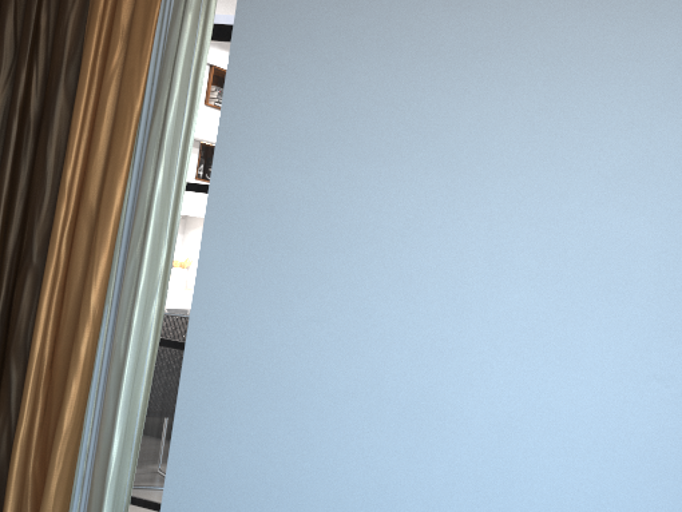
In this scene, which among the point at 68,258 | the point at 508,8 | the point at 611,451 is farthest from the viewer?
the point at 68,258

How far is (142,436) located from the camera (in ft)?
12.9

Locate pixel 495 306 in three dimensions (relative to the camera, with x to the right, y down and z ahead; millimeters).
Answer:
(414, 136, 3156)

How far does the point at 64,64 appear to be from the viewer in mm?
3785

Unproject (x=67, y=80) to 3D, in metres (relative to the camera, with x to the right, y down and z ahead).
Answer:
(-0.85, -0.55, 3.79)

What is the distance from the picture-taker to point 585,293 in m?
3.04

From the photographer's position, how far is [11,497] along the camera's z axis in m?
3.65

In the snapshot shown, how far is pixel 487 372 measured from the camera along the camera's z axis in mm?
3153

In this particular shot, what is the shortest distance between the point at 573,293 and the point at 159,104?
1.39 meters

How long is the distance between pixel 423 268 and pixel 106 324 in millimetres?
1048

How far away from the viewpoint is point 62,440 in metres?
3.60

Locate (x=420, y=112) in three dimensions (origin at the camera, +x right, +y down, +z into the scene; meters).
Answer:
(0.22, -0.40, 3.30)

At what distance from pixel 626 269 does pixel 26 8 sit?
206 cm

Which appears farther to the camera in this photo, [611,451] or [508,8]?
[508,8]

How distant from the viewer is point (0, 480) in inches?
148

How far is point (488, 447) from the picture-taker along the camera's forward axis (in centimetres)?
314

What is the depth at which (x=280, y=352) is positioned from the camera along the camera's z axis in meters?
3.46

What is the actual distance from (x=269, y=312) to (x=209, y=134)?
2.39 feet

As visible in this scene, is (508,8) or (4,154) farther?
(4,154)

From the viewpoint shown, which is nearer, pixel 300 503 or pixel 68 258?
pixel 300 503

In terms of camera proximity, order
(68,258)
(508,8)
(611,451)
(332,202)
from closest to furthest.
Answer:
1. (611,451)
2. (508,8)
3. (332,202)
4. (68,258)

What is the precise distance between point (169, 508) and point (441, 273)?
1.12 m

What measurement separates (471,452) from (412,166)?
804 millimetres
